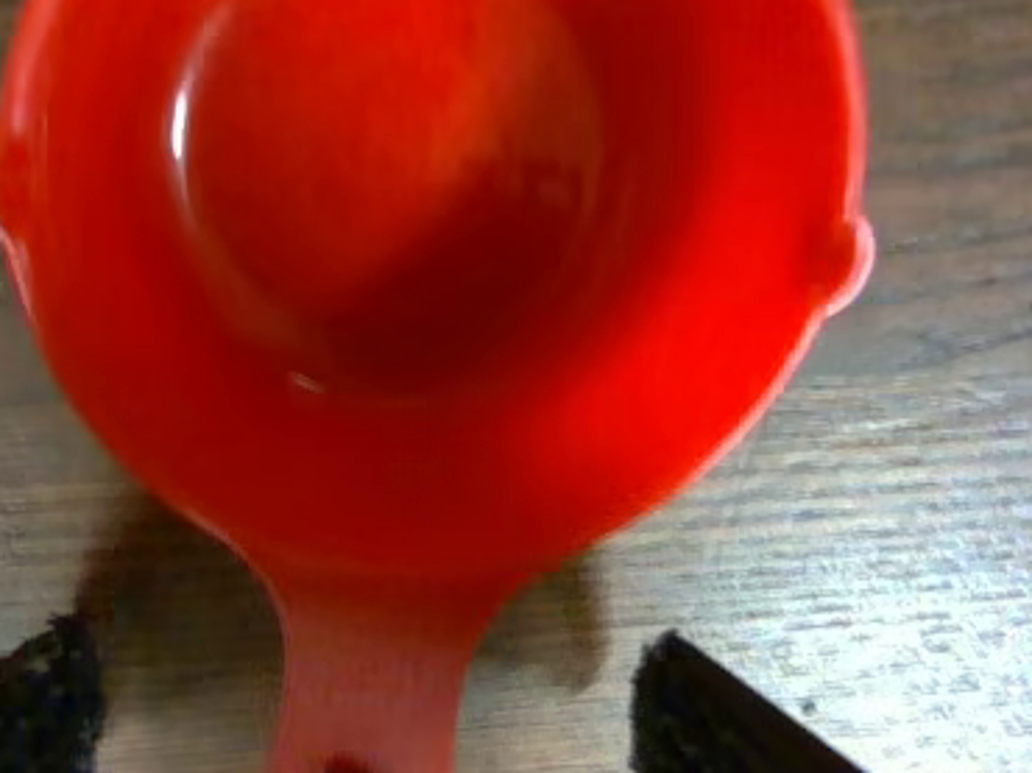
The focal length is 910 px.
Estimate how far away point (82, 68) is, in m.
0.068
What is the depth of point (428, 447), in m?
0.081
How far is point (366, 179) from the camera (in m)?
0.086
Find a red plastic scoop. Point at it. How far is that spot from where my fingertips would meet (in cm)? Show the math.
Where the fingertips would meet: pixel (374, 682), depth ≈ 9.5 cm
Red plastic scoop: pixel (422, 146), depth ≈ 8.6 cm
Ahead = object depth − fingertip depth = 8.6 − 9.5 = -0.9 cm
Right of the fingertips ≈ 0.5 cm
Down from the fingertips ≈ -5.4 cm
Straight-line distance = √(ahead² + right² + down²) = √((-0.9)² + 0.5² + (-5.4)²) = 5.5 cm
